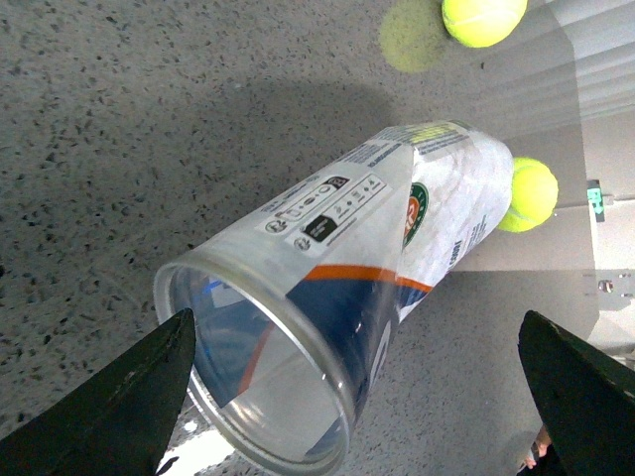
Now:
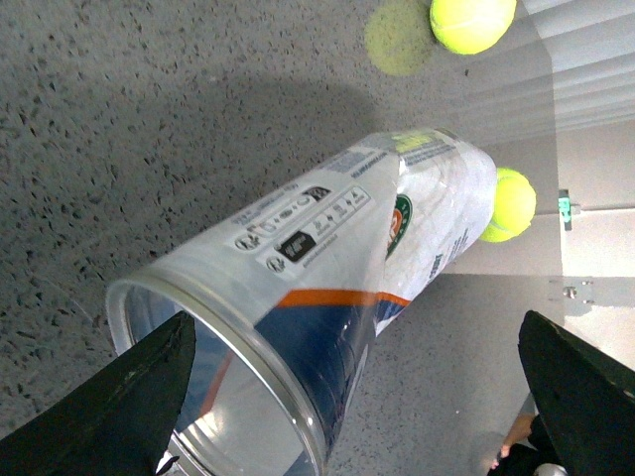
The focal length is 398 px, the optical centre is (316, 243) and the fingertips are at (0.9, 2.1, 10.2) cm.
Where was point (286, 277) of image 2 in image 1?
[311, 254]
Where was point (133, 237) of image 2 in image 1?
[173, 231]
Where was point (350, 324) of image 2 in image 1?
[372, 297]
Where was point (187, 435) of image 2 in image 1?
[228, 410]
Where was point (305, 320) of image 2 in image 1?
[330, 291]
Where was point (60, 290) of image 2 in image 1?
[113, 278]
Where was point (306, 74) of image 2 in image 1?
[323, 77]
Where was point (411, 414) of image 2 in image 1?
[439, 402]
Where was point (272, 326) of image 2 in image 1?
[301, 295]
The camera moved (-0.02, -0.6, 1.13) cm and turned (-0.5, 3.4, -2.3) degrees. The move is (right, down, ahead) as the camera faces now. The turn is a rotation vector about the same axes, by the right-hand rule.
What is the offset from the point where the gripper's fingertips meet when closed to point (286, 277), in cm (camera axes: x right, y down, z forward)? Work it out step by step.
Match in image 1: (311, 254)
Lens distortion: small
Without the rotation = (311, 254) rotated by (0.5, -3.4, 2.3) degrees = (287, 250)
Disparity in y = 250 - 277 = -27 px
Pixels from centre = 250 - 243 = 7 px
Depth = (focal length * move down - pixels from centre * move ahead) / disparity = (398 * (-0.6) - 7 * 1.13) / (-27) = (-238.8 - 7.91) / (-27) = -246.71 / (-27) = 9.1 cm
Right of the camera = (x - centre x) * depth / focal length = (286 - 316) * 9.1 / 398 = -0.7 cm
Down from the camera = (y - centre y) * depth / focal length = (277 - 243) * 9.1 / 398 = 0.8 cm
From the fingertips = (right, down, depth) - fingertips = (-0.7, 0.8, 9.1) - (0.9, 2.1, 10.2) = (-1.6, -1.3, -1.1) cm
Is that point where the fingertips would close? maybe
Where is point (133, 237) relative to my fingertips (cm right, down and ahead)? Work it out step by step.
Match in image 1: (173, 231)
Lens distortion: small
Without the rotation = (173, 231) rotated by (0.5, -3.4, 2.3) degrees = (146, 221)
Disparity in y = 221 - 237 = -16 px
Pixels from centre = 221 - 243 = -22 px
Depth = (focal length * move down - pixels from centre * move ahead) / disparity = (398 * (-0.6) - (-22) * 1.13) / (-16) = (-238.8 - (-24.86)) / (-16) = -213.94 / (-16) = 13.4 cm
Right of the camera = (x - centre x) * depth / focal length = (133 - 316) * 13.4 / 398 = -6.2 cm
Down from the camera = (y - centre y) * depth / focal length = (237 - 243) * 13.4 / 398 = -0.2 cm
From the fingertips = (right, down, depth) - fingertips = (-6.2, -0.2, 13.4) - (0.9, 2.1, 10.2) = (-7.1, -2.3, 3.2) cm
Is that point where the fingertips would close? no
